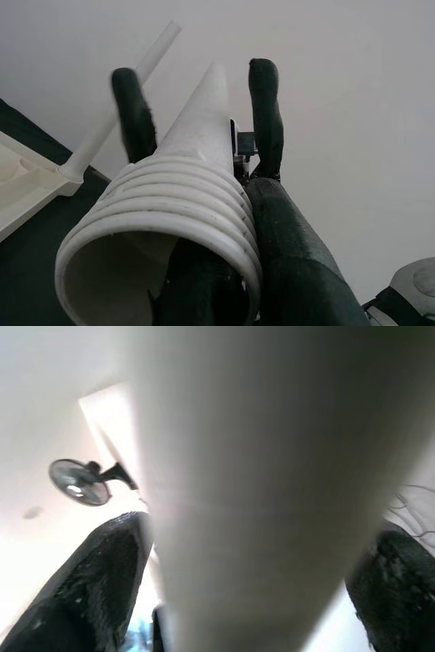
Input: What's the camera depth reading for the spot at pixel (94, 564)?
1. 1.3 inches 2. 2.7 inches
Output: 2.
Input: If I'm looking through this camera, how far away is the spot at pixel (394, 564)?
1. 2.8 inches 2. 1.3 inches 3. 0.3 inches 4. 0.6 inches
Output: 1.
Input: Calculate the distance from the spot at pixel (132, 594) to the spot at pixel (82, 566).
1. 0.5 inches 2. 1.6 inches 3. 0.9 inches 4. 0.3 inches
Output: 3.
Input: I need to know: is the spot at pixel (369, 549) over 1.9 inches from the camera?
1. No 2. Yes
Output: 2.
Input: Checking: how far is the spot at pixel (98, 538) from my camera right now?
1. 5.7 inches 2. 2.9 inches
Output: 2.
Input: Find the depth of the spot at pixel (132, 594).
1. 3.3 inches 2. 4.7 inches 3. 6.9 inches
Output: 1.
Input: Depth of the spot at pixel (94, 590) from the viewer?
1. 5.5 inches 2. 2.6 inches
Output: 2.
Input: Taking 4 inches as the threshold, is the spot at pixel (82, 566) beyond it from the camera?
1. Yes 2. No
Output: 2.
